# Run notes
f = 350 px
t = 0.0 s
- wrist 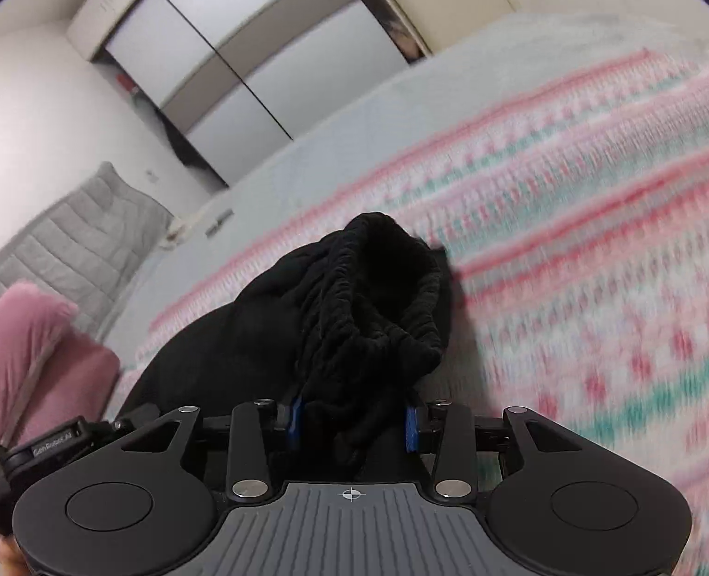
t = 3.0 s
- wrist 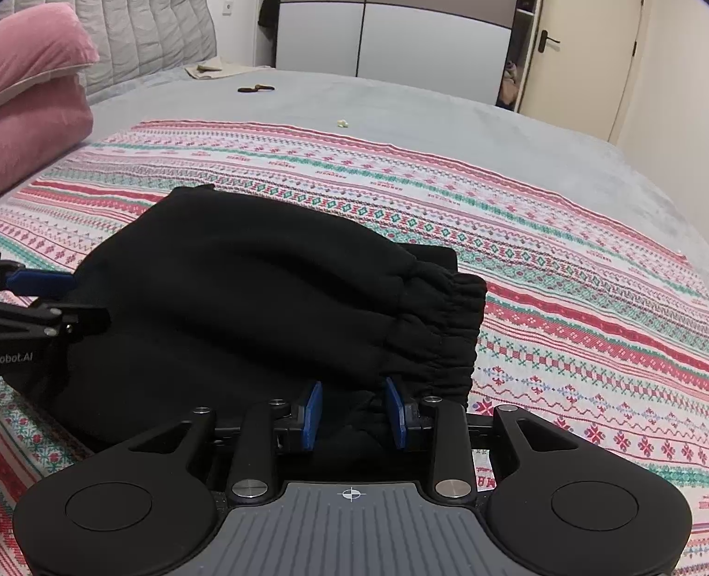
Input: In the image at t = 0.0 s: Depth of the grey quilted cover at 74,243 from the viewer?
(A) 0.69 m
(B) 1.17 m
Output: B
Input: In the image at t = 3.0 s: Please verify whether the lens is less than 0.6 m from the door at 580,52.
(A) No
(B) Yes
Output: A
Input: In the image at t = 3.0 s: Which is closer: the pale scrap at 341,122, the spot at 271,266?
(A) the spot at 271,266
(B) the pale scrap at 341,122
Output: A
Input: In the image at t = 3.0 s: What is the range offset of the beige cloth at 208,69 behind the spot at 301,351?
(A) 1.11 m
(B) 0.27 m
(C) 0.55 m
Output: A
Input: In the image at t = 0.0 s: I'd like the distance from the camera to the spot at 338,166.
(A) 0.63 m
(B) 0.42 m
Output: A
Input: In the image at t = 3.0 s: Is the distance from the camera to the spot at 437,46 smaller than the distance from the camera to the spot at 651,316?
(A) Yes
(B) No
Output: B
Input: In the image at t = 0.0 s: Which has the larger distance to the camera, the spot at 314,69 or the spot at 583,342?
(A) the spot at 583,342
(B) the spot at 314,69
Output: B
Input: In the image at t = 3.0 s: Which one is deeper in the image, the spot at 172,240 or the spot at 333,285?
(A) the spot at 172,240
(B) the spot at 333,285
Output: A
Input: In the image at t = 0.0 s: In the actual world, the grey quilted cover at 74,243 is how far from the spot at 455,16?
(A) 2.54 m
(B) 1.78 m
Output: A
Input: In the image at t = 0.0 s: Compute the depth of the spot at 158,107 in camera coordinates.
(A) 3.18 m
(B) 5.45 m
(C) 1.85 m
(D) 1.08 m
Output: C
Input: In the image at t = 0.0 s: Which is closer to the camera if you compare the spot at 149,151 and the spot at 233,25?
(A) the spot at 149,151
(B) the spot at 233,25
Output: B
